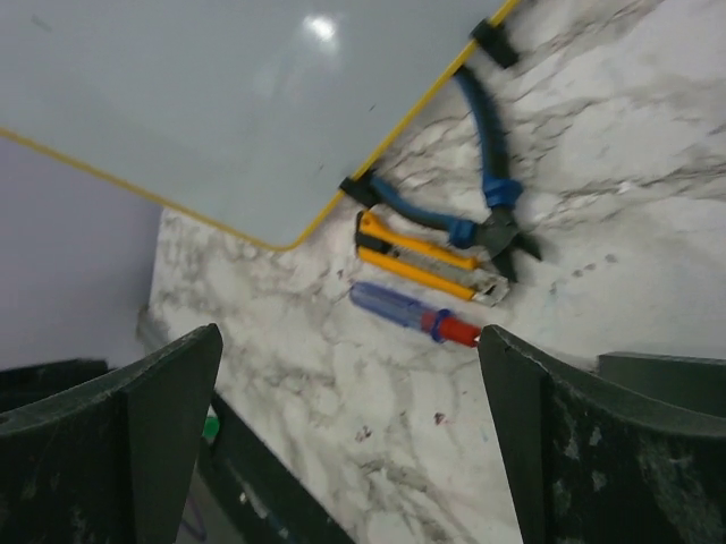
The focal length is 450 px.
Give me the range from the camera to the point at (134, 271). Answer in inches. Answer: 31.8 inches
So how far is the point at (134, 271) from the point at (319, 402) in inches? Answer: 22.2 inches
What is the direct line distance between the point at (185, 219) and the point at (267, 28) in inches? Answer: 18.6 inches
Length of the straight line joining the point at (311, 489) and the point at (248, 153) in inches? Answer: 12.1 inches
distance from camera to the point at (311, 489) in inches? Answer: 16.4 inches
How far off is the point at (319, 402) from whoever took this picture in inches? Answer: 16.3 inches
